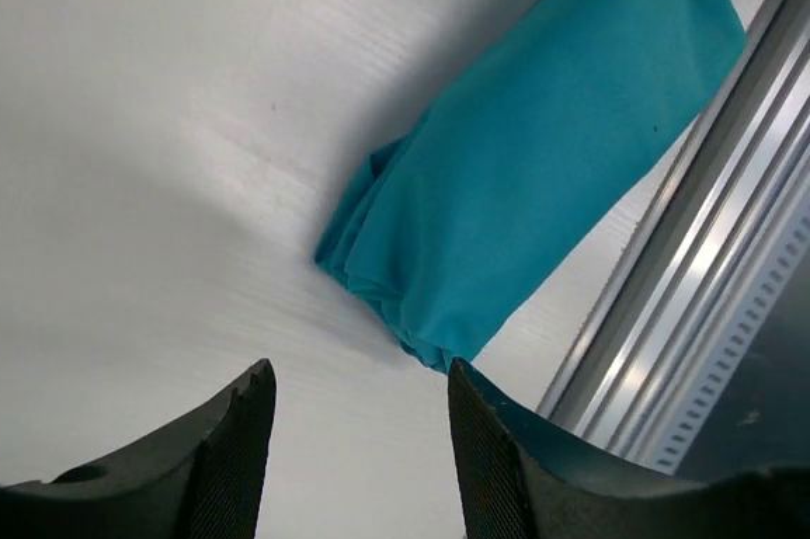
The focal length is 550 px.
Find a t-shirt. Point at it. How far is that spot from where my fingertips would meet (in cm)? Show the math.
Where the fingertips would meet: at (354, 362), depth ≈ 14.9 cm
T-shirt: at (529, 190), depth ≈ 23.5 cm
Forward = object depth − fingertip depth = 23.5 − 14.9 = 8.6 cm
Right of the fingertips ≈ 7.5 cm
Down from the fingertips ≈ -6.4 cm
Distance = √(forward² + right² + down²) = √(8.6² + 7.5² + (-6.4)²) = 13.1 cm
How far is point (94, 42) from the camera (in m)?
0.205
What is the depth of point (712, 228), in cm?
37.0
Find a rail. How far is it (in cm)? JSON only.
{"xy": [698, 329], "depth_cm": 39.4}
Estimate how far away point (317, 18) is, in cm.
23.3
